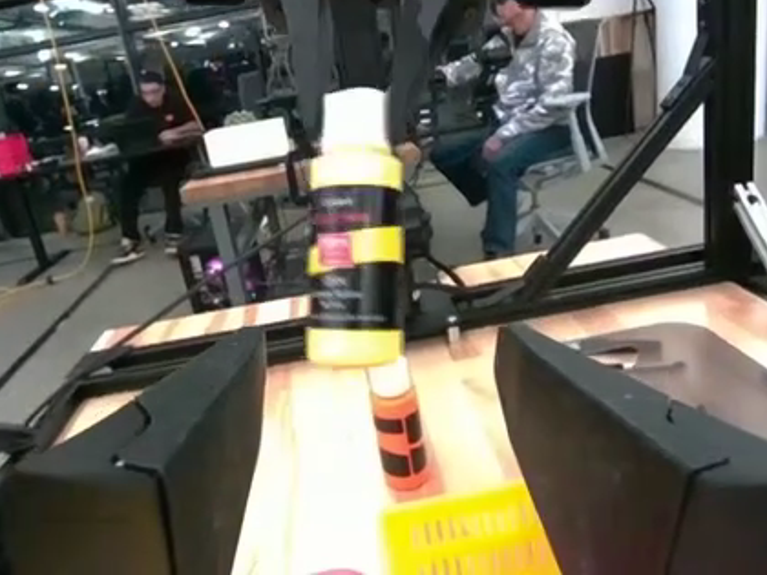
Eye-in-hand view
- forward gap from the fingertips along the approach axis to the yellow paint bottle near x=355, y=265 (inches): 3.5
